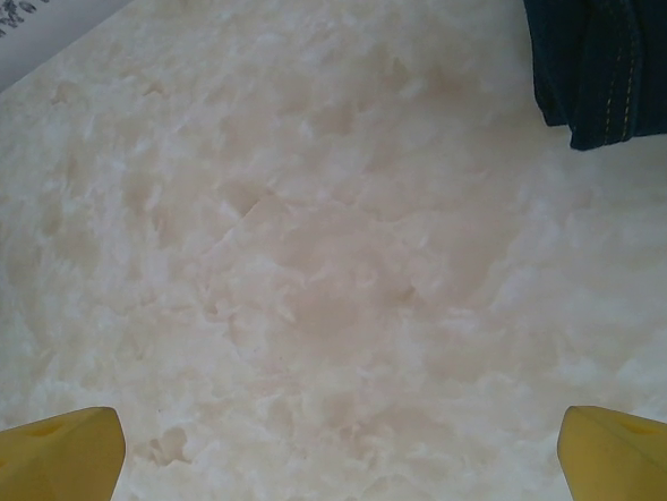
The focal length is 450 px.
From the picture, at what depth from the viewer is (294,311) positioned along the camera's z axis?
30.0 cm

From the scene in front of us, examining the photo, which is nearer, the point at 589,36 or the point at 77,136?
the point at 589,36

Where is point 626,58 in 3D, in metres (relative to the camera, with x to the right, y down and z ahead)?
(0.103, -0.068, 0.156)

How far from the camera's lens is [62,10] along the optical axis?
0.477m

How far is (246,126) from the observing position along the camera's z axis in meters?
0.350

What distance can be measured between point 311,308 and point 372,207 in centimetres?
7.7

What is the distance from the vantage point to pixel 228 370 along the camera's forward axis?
32.0 cm

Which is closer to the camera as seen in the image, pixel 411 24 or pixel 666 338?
pixel 666 338

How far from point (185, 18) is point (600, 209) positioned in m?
0.378

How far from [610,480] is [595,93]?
0.143 m

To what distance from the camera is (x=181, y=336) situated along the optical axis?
13.69 inches

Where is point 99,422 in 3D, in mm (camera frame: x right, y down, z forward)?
(-45, 33, 85)

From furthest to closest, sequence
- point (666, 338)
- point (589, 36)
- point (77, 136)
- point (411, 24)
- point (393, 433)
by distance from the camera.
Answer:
point (77, 136)
point (411, 24)
point (393, 433)
point (666, 338)
point (589, 36)

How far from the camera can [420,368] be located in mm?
253

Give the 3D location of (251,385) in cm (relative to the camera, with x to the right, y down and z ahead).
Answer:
(-5.7, 9.4, 30.8)

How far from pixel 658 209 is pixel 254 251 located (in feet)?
0.800

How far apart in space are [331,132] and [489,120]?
0.348 feet

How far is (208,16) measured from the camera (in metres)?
0.393

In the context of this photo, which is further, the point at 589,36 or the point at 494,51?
the point at 494,51

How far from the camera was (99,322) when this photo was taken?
0.400 metres

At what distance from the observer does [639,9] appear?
0.499ft

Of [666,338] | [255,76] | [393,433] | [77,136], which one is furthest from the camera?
[77,136]

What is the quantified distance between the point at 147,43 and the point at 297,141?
22.1 centimetres
